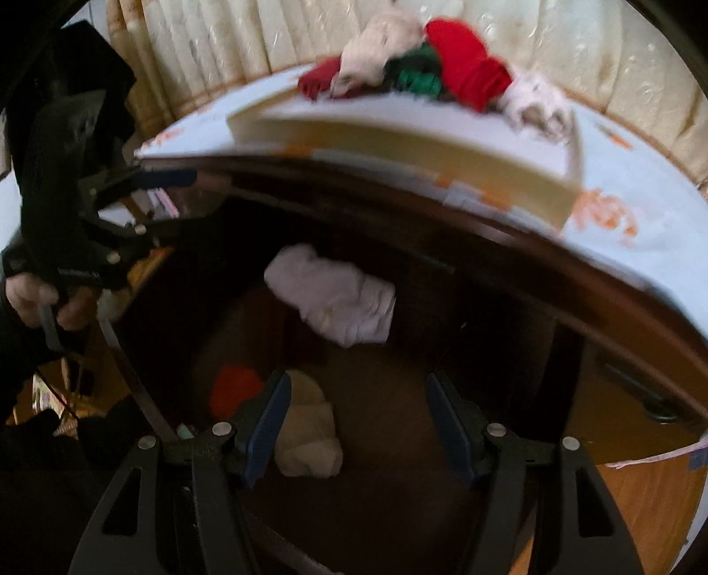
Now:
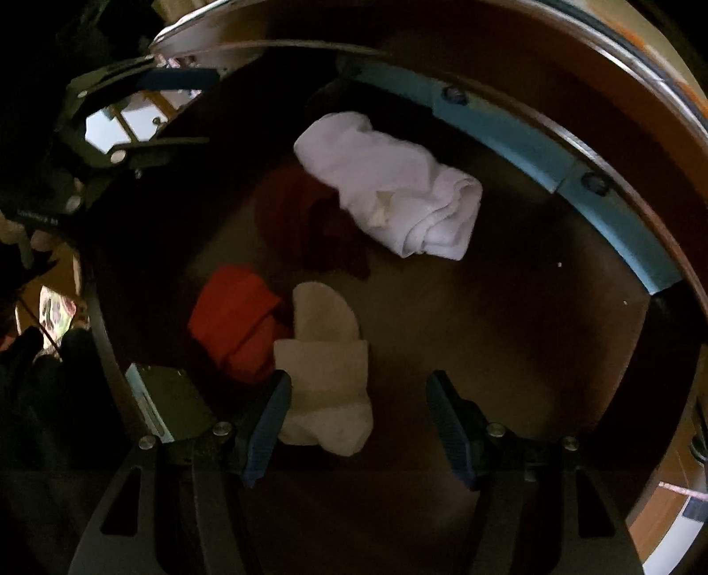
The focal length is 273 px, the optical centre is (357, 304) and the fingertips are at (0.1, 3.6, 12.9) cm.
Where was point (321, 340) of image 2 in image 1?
[299, 404]
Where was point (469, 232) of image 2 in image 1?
[387, 321]
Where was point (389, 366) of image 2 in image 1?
[350, 417]
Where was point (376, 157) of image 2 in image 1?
[321, 279]
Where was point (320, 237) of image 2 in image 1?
[291, 343]
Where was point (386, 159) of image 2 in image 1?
[328, 280]
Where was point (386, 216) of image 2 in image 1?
[331, 322]
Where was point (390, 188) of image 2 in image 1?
[332, 300]
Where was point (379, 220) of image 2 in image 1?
[327, 325]
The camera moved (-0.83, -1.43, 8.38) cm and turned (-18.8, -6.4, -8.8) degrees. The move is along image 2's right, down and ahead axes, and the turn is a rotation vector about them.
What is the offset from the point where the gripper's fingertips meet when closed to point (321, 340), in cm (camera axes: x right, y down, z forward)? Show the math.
Same point in image 1: (299, 404)
Lens distortion: too large to triangulate
Depth by eye ≈ 14.0 cm
Right of the camera = (x - centre x) * depth / focal length = (321 - 357) * 14.0 / 273 = -1.8 cm
Down from the camera = (y - centre y) * depth / focal length = (340 - 304) * 14.0 / 273 = 1.8 cm
From the fingertips = (right, down, depth) - fingertips = (-1.8, 1.8, 14.0) - (0.1, 3.6, 12.9) = (-1.9, -1.8, 1.1) cm
If I closed now, would that point be between the fingertips? maybe
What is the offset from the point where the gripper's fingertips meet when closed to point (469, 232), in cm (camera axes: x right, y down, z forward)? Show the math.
Same point in image 1: (387, 321)
Lens distortion: too large to triangulate
Depth by eye ≈ 14.4 cm
Right of the camera ≈ 6.5 cm
Down from the camera ≈ -4.1 cm
From the fingertips = (right, down, depth) - fingertips = (6.5, -4.1, 14.4) - (0.1, 3.6, 12.9) = (6.4, -7.7, 1.5) cm
If I closed now, would that point be between the fingertips? no
